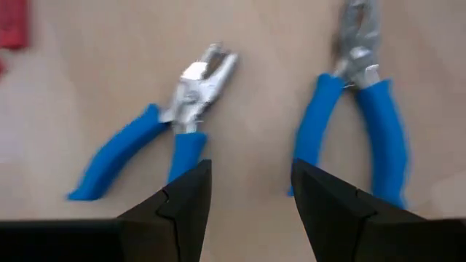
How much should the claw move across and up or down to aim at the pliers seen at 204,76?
28 millimetres to the left and 33 millimetres up to line up with the pliers seen at 204,76.
